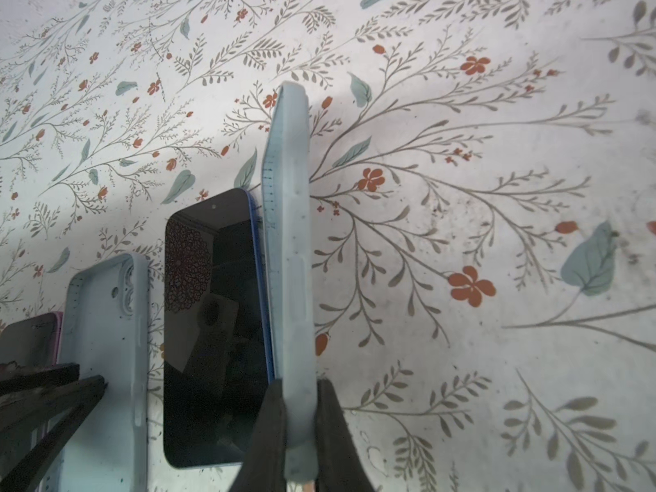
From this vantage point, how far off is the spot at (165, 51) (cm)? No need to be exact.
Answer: 27
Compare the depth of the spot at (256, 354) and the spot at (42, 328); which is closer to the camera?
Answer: spot at (256, 354)
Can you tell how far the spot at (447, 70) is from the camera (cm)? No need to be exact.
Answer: 18
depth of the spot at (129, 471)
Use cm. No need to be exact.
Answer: 15
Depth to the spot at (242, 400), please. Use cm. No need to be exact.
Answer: 15
